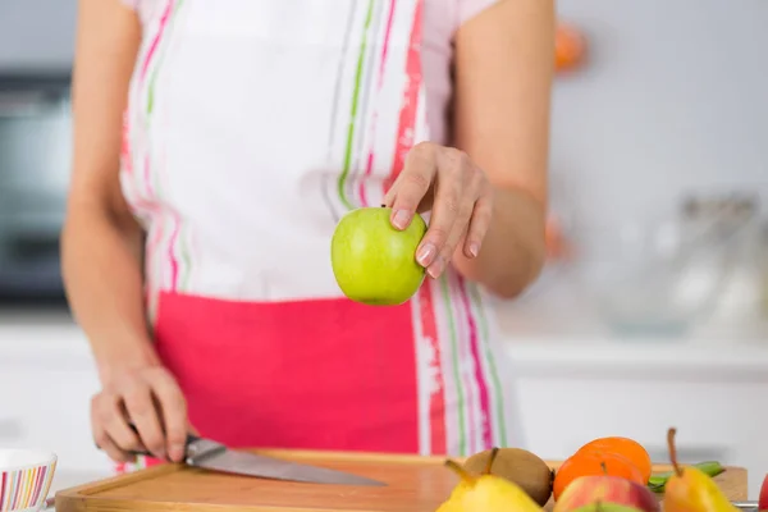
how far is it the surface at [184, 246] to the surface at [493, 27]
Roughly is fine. About 39 cm.
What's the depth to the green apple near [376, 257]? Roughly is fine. 142 cm from the camera.
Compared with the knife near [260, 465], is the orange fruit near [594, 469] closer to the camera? Yep
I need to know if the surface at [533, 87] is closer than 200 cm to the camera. Yep
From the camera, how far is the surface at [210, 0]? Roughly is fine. Its depth is about 180 cm.
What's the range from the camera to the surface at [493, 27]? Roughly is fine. About 173 cm from the camera.
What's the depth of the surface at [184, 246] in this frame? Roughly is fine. It's roughly 181 cm from the lens.
